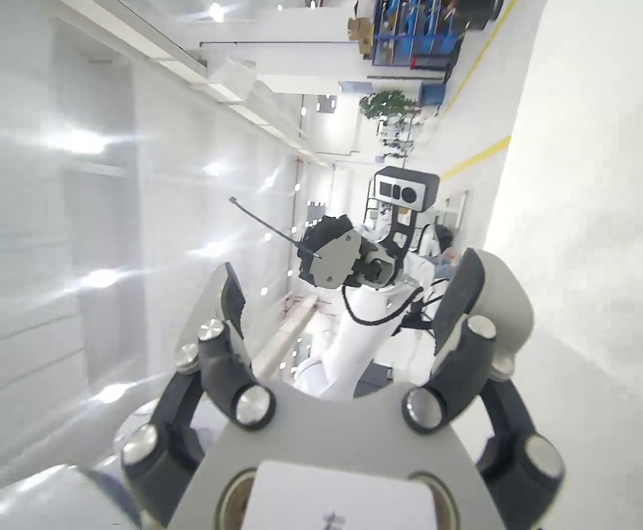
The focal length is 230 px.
Measure the straight-line distance from point column 164, row 148 to point column 219, row 371. I need it in centimetres.

520

How far away from the viewer does point column 231, row 123 sit in centimetres?

514

Please determine whether point column 219, row 371 is closer to the camera than point column 164, row 148.

Yep

Which is further into the scene, point column 595, row 307 or point column 473, row 237?

point column 473, row 237

Looking at this photo, what's the depth of point column 213, row 183 in centimetres?

483

Let me know whether point column 184, row 285 is farther from the camera than 180 cm.

Yep

